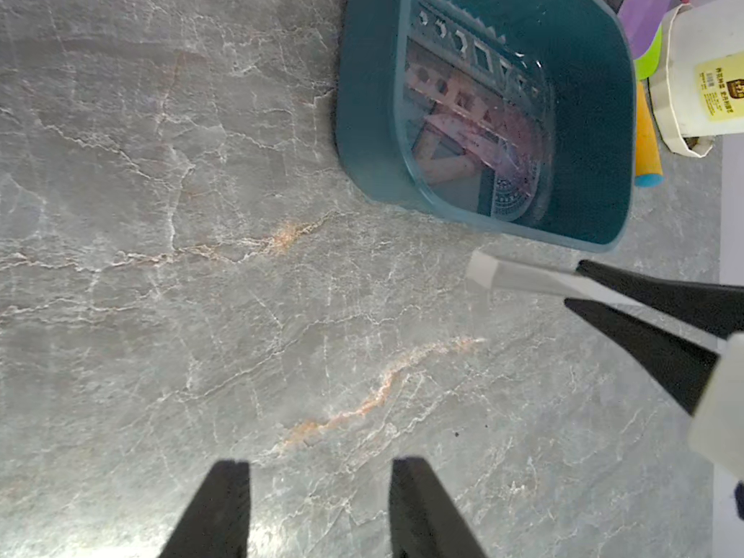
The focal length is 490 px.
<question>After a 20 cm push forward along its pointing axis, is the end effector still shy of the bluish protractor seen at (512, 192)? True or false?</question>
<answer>true</answer>
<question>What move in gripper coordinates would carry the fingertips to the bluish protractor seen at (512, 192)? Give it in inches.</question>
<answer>Go 6.1 in right, 2.7 in down and 10.8 in forward.</answer>
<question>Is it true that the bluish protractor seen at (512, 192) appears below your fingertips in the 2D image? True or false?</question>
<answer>False.</answer>
